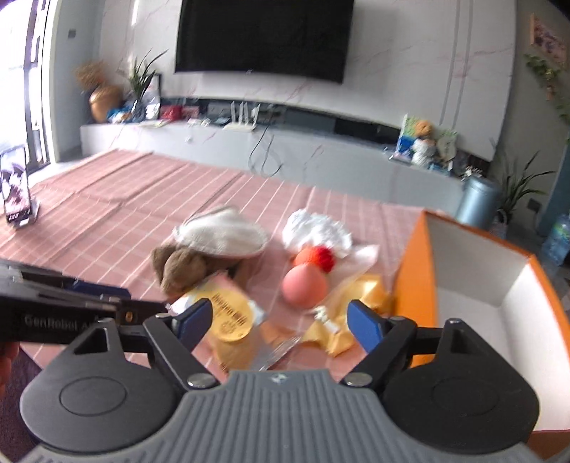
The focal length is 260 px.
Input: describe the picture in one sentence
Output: A black robot gripper faces a pile of crumpled wrappers and red round items on a striped surface, with an orange and white container to the right and a living room with a wall-mounted TV behind.
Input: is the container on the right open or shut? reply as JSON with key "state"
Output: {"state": "open"}
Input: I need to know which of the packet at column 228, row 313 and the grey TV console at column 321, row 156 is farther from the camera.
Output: the grey TV console
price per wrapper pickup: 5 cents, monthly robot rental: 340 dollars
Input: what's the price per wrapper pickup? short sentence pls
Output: Each wrapper pickup costs 5 cents.
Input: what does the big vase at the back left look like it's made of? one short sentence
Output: It looks like ceramic or clay.
